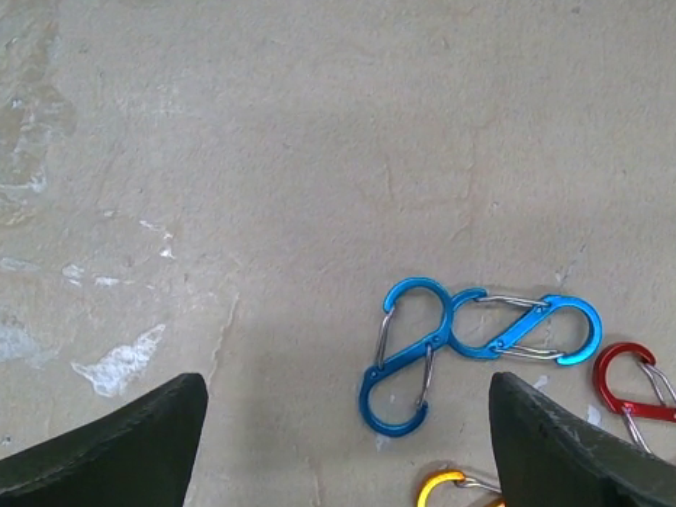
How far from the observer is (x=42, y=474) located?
82 mm

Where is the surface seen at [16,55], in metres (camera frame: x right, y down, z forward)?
(-0.102, -0.062, 0.190)

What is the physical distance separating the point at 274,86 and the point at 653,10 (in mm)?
131

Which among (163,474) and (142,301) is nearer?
(163,474)

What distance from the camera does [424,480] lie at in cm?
17.9

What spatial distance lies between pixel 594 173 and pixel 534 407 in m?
0.11

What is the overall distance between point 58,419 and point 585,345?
171 millimetres

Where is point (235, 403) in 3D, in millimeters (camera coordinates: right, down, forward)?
(-33, 48, 181)

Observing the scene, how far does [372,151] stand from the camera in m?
0.19

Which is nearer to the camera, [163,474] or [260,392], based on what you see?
[163,474]

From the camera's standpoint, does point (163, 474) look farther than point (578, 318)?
No

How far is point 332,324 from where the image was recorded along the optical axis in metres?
0.18

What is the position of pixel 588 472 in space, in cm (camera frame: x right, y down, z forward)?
(3.6, 3.2, 7.8)

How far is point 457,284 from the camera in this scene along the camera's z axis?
0.602 ft

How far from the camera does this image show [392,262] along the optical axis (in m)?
0.18

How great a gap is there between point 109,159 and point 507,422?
0.476ft

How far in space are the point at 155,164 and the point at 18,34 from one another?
60 mm

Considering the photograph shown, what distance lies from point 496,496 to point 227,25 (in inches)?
6.99

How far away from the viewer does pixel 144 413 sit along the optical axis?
0.11 m

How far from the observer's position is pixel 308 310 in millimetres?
183

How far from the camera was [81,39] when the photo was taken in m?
0.19
